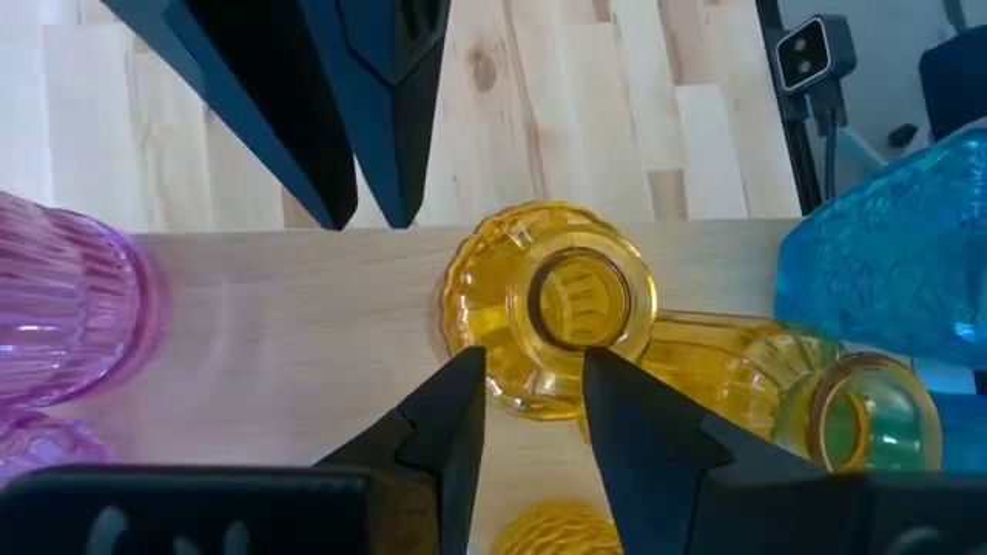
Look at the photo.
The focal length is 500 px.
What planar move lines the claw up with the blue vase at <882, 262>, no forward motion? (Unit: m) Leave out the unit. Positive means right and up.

(0.124, 0.003)

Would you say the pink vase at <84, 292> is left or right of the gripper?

left

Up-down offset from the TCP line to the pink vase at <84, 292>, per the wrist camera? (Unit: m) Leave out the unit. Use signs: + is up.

0.006

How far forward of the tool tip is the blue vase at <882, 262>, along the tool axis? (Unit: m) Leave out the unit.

0.067

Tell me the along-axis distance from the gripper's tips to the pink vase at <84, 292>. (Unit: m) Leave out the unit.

0.030

